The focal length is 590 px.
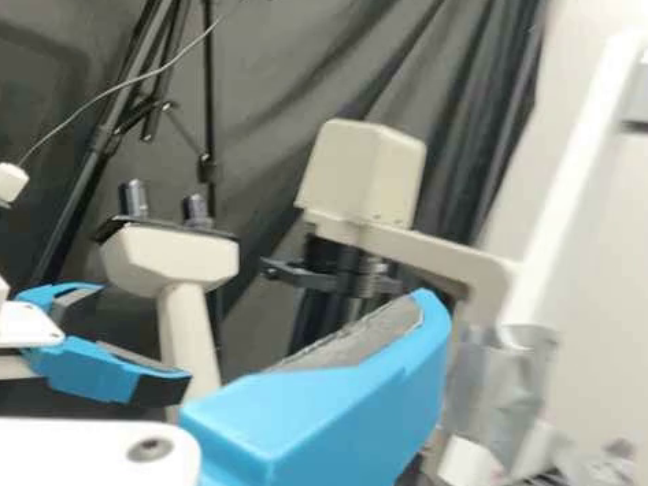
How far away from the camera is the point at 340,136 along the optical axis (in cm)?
43.5

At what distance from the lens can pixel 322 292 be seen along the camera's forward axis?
0.441 metres

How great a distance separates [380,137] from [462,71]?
0.940 metres

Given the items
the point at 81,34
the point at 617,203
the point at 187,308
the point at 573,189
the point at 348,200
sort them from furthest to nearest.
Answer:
the point at 617,203, the point at 81,34, the point at 187,308, the point at 348,200, the point at 573,189

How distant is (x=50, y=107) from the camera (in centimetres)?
87.7

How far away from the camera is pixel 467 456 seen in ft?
1.022

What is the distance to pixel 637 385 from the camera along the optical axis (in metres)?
0.958

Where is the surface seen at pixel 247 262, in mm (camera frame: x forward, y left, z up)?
(1163, 149, -37)

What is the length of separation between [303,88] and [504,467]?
880 millimetres

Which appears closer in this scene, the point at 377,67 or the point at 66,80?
the point at 66,80

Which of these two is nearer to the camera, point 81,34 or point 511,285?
point 511,285

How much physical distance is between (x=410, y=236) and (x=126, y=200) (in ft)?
1.177

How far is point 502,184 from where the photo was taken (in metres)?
1.198

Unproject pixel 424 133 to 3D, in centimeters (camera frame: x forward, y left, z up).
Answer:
(128.1, -21.7, 23.8)

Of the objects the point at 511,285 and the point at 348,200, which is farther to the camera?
the point at 348,200

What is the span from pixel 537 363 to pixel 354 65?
35.86 inches

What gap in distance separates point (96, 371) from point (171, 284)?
0.165 m

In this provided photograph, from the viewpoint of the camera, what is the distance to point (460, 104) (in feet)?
4.161

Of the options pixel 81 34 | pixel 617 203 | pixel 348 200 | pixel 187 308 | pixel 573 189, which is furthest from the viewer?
pixel 617 203

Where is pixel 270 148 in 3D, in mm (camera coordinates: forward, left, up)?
(1096, 98, 175)

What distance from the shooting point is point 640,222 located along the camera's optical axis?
3.258 ft

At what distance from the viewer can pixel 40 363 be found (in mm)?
436

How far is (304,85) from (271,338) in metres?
0.534
